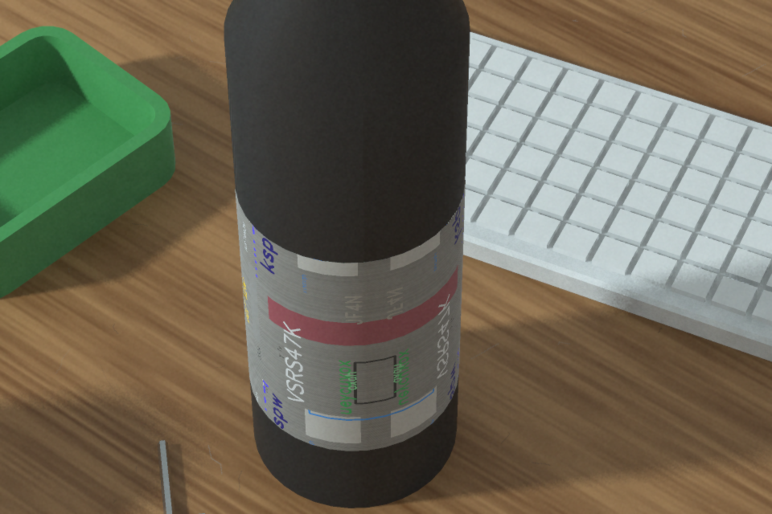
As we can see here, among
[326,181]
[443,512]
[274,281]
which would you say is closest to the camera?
[326,181]

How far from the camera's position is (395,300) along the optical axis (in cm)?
85.7

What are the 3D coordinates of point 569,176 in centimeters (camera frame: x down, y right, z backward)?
(-3.8, 8.6, -105.7)

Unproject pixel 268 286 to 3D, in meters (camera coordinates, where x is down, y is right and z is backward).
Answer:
(0.011, -0.045, -0.866)

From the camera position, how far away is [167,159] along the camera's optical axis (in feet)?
3.51

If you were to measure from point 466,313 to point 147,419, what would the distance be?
152 millimetres

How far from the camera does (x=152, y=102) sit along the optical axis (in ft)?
3.50

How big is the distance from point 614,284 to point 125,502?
0.24 m

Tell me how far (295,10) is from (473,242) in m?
0.28

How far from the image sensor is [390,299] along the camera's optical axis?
0.85 meters

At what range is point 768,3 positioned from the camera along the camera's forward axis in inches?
45.76

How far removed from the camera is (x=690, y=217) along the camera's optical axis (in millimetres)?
1039

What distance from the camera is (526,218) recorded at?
1.04m

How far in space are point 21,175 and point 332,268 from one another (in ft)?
0.94

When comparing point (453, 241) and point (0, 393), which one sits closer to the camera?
point (453, 241)

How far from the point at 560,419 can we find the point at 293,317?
16.7cm

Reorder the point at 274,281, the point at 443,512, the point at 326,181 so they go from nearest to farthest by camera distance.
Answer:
1. the point at 326,181
2. the point at 274,281
3. the point at 443,512

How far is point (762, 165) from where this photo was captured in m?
1.06

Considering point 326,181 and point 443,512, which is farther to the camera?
point 443,512

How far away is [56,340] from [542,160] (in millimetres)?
241

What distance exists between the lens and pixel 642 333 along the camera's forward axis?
3.329ft

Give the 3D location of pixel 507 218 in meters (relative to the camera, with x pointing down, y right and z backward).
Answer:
(-0.018, 0.056, -1.039)

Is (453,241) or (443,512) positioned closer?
(453,241)
